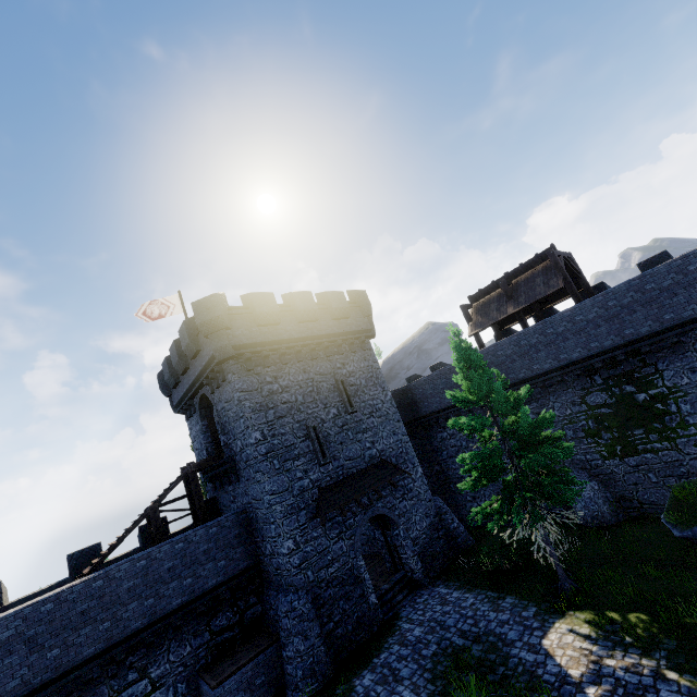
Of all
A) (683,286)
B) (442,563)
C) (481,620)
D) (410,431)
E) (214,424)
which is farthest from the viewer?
(410,431)

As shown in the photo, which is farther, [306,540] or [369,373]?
[369,373]

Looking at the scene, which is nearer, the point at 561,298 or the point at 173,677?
the point at 173,677

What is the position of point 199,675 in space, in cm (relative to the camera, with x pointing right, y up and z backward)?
(-607, -1337, -1423)

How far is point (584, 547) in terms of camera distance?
15711 mm

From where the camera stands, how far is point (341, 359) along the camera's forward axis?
21.3 m

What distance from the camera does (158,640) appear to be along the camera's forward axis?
14312mm

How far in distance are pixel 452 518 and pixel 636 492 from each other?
9.28 metres

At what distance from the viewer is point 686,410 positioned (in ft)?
50.3

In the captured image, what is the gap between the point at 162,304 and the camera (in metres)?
22.6

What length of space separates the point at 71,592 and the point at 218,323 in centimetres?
1179

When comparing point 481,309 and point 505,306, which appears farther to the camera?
point 481,309

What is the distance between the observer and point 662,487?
16.3m

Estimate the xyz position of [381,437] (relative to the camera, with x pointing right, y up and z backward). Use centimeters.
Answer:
(197, -527, -2069)

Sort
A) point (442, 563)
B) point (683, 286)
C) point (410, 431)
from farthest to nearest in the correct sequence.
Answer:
point (410, 431)
point (442, 563)
point (683, 286)

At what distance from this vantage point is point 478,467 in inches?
528

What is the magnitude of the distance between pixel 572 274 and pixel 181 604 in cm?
2593

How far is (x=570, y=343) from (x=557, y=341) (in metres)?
0.62

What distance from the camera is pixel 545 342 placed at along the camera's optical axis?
742 inches

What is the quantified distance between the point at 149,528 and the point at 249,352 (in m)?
9.93

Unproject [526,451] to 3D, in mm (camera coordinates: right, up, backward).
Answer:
(6758, -3906, -13227)

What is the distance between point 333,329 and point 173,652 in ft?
54.6

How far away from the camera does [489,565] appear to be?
15.7 metres
